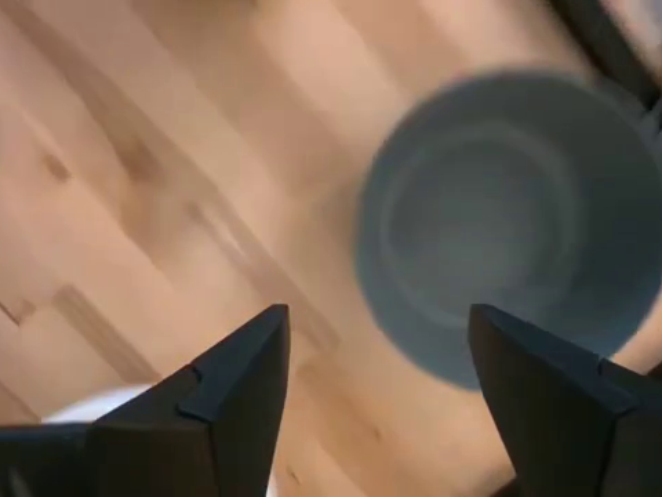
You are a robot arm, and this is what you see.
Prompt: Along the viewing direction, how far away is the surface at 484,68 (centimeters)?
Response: 25.4

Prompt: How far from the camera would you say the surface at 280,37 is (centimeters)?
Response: 25.1

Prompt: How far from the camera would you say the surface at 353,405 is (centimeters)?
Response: 27.8

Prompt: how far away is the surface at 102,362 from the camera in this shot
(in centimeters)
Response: 27.2

